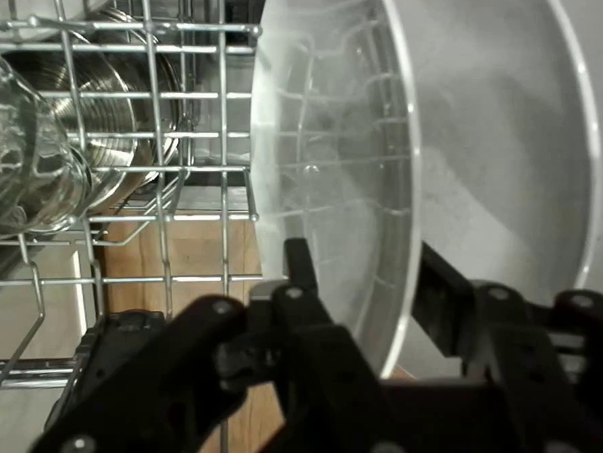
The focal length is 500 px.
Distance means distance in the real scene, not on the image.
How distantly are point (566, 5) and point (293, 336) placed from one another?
0.460 feet

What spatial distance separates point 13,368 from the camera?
299 millimetres

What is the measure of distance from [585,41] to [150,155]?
44.4 cm

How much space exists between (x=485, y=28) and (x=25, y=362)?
0.314 meters

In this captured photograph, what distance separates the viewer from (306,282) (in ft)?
0.447

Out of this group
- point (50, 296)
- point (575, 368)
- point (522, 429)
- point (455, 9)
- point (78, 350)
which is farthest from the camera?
point (50, 296)

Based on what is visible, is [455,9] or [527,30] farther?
[455,9]

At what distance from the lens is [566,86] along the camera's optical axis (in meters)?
0.142

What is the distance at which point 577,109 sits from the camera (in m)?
0.140

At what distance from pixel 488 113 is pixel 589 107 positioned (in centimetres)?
4.3

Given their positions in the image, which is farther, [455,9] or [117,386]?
[455,9]

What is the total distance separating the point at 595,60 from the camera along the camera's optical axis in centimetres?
15.7

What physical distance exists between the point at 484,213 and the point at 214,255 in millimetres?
837

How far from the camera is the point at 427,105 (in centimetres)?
20.0

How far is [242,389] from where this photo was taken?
4.77 inches

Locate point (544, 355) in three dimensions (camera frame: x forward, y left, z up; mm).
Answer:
(97, -46, -24)

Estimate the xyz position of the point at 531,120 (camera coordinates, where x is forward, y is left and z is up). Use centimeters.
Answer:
(16.0, -7.2, 3.3)

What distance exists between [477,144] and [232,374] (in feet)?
0.403

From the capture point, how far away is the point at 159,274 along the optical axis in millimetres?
992

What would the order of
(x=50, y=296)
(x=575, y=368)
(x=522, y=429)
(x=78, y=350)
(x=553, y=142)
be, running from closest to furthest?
1. (x=522, y=429)
2. (x=575, y=368)
3. (x=553, y=142)
4. (x=78, y=350)
5. (x=50, y=296)

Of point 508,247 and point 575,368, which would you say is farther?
point 508,247

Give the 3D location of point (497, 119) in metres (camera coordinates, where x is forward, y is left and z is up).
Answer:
(0.174, -0.067, 0.037)

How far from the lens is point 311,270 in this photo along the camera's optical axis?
142 mm
